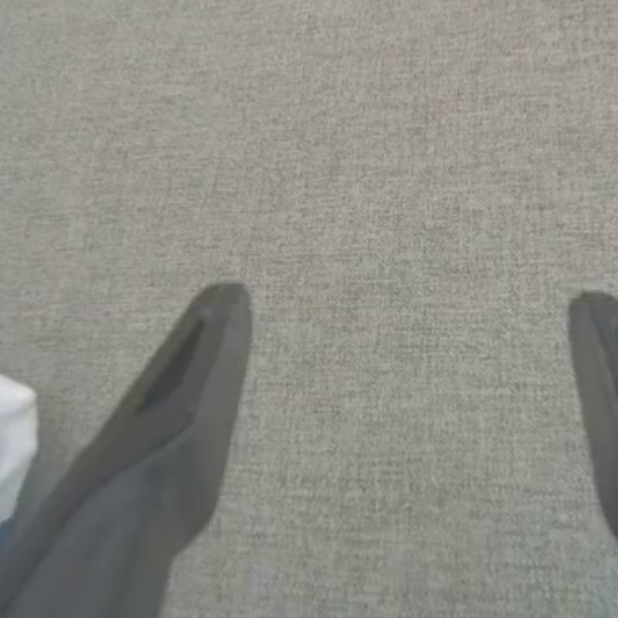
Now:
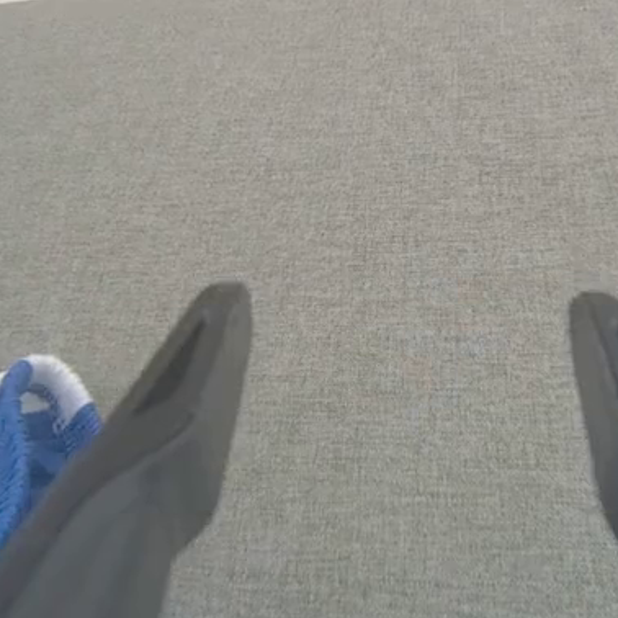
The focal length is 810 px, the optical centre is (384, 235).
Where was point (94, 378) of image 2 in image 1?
[122, 265]
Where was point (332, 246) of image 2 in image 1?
[387, 107]
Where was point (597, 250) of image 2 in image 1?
out of view
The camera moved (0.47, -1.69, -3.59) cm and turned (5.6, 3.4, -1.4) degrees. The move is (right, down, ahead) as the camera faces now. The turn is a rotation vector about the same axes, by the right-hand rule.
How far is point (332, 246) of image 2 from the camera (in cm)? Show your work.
Match in image 1: (387, 107)
Lens distortion: small
Corrected for the turn = (387, 107) rotated by (-5.6, -3.4, 1.4) degrees = (341, 187)
Parallax in y = 187 - 246 = -59 px
Pixels from centre = 187 - 235 = -48 px
Depth = (focal length * move down - pixels from centre * move ahead) / parallax = (810 * (-1.69) - (-48) * (-3.59)) / (-59) = (-1368.9 - 172.32) / (-59) = -1541.22 / (-59) = 26.1 cm
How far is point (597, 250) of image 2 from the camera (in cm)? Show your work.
Match in image 1: out of view, so can't triangulate
Estimated depth ~ 24.3 cm
